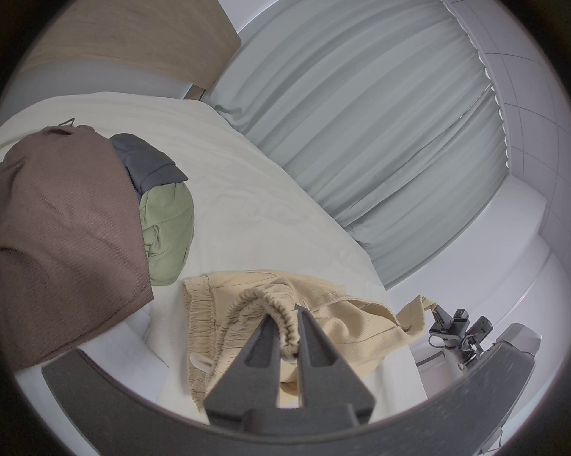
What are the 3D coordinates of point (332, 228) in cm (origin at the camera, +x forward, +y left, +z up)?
(101.2, -31.9, 0.1)

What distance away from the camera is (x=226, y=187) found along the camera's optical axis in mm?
366

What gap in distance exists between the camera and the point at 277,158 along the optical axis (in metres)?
1.028

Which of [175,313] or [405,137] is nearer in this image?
[175,313]

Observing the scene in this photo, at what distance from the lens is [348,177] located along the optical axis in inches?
43.84

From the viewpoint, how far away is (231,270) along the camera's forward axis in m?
0.229

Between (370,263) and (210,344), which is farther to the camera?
(370,263)

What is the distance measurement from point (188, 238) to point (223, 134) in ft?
2.090

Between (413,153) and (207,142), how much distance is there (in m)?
1.419

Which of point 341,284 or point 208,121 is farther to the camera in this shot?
point 208,121

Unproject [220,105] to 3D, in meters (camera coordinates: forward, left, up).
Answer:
(0.762, 0.406, 0.770)

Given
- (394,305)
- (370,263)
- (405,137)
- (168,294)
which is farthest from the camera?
(394,305)

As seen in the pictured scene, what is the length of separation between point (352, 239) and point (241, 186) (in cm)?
116.4

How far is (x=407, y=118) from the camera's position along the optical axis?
0.789 m

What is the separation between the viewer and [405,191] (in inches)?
43.27

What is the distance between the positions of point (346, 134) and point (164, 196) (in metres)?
1.120

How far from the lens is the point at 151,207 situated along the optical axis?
145 mm

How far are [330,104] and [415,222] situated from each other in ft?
4.433

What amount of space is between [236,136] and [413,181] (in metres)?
1.388

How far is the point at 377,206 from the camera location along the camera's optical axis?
1248 mm

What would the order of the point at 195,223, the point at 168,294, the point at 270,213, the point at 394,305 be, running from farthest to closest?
the point at 394,305 > the point at 270,213 > the point at 195,223 > the point at 168,294

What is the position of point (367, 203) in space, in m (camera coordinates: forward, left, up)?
(1.179, -0.676, 0.206)

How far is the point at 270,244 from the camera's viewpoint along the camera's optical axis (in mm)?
353
